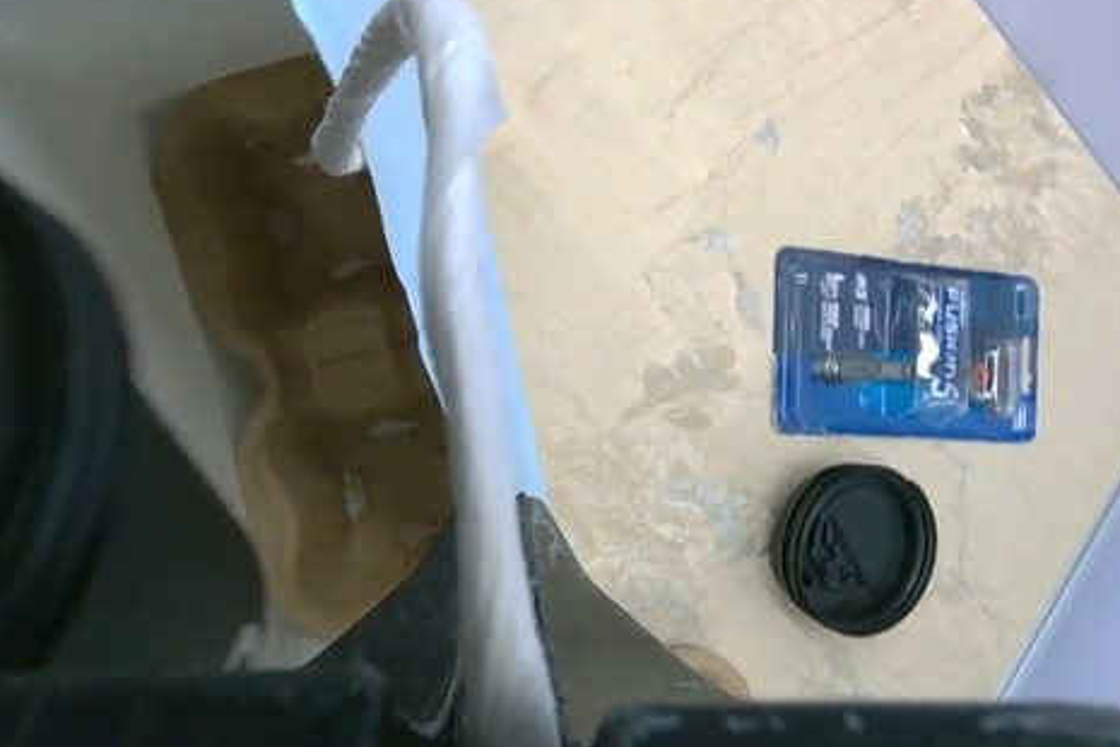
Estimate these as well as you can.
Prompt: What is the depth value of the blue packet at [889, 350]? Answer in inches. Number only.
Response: 21.5

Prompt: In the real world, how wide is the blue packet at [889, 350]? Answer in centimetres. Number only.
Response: 10.0

